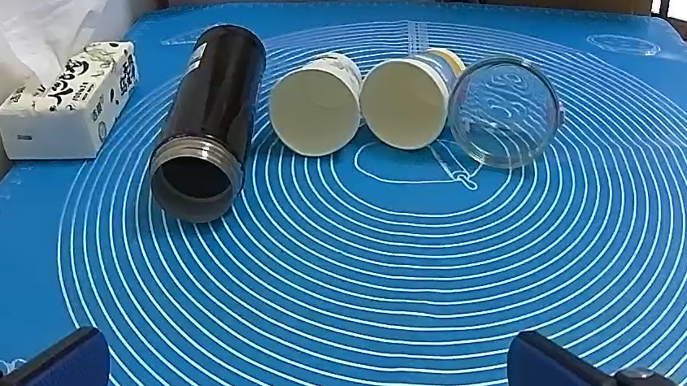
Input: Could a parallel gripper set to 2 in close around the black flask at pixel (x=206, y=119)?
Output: No.
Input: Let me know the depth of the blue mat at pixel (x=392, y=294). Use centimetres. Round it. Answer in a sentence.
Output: The blue mat at pixel (x=392, y=294) sits 35 cm from the camera.
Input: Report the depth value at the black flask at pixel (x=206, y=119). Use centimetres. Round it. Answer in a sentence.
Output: Relative to the camera, the black flask at pixel (x=206, y=119) sits at a depth of 41 cm.
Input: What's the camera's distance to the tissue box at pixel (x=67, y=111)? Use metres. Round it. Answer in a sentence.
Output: The estimated depth of the tissue box at pixel (x=67, y=111) from the camera is 0.46 m.
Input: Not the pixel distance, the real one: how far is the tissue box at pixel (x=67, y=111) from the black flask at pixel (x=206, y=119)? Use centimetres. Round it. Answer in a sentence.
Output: The real-world distance between the tissue box at pixel (x=67, y=111) and the black flask at pixel (x=206, y=119) is approximately 14 cm.
